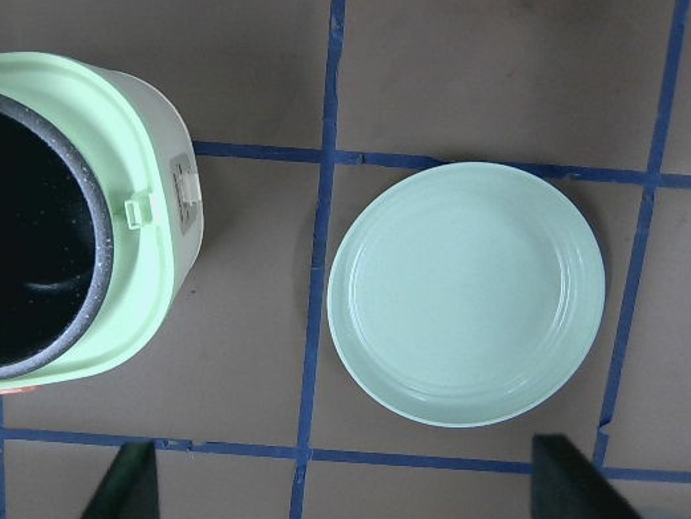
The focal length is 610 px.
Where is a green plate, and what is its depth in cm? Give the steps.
Position in the image: (467, 287)
Opposite edges: (328, 295), (604, 295)
Size in the image = 604 - 328 = 276 px
Real size ≈ 20.3 cm
Distance = focal length * real size / size in the image = 610 * 20.3 / 276 = 44.9 cm
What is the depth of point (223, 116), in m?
0.444
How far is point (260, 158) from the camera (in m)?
0.450
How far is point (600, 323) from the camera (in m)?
0.454
